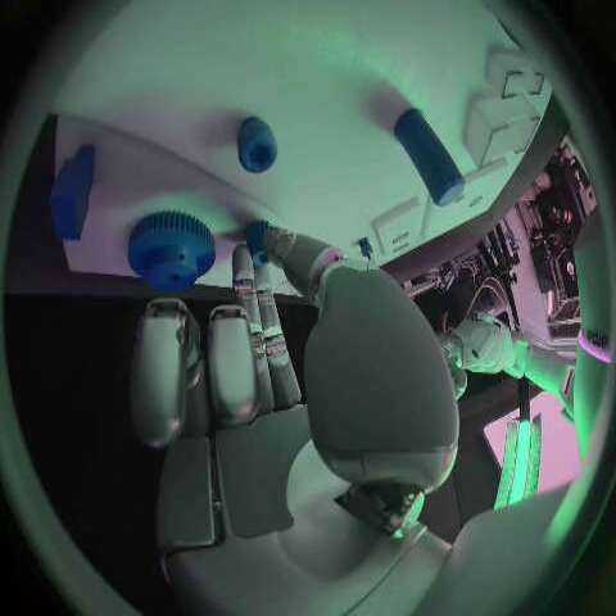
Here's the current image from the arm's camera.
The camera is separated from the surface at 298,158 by 6.8 centimeters.
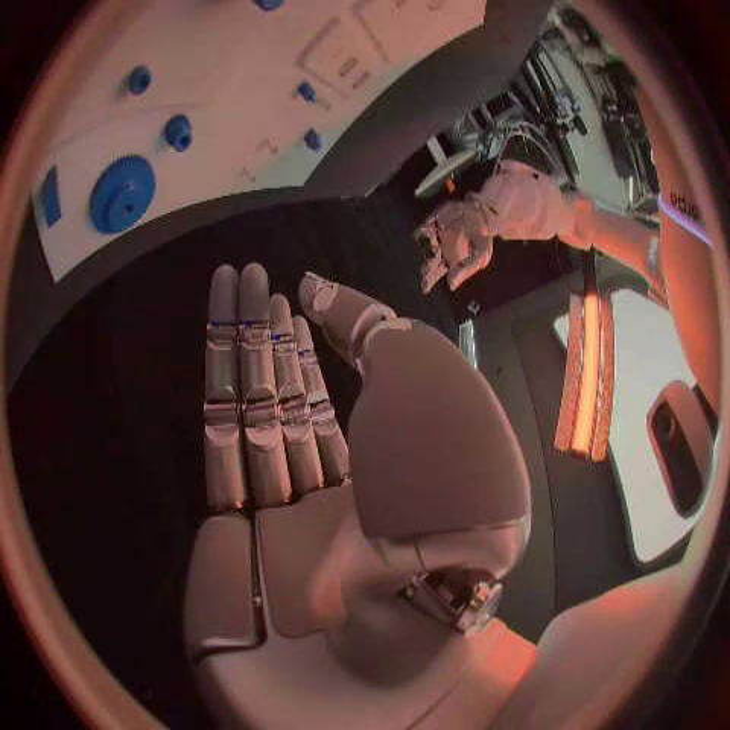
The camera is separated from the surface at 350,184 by 46.6 centimeters.
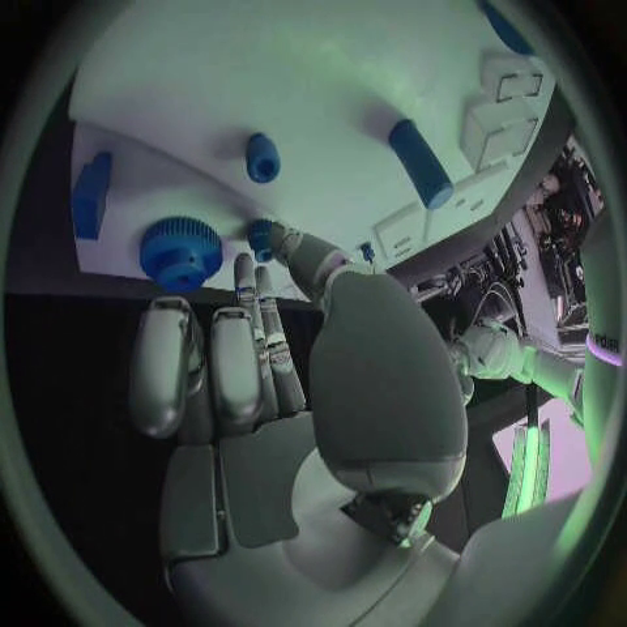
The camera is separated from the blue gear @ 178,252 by 8.8 centimeters.
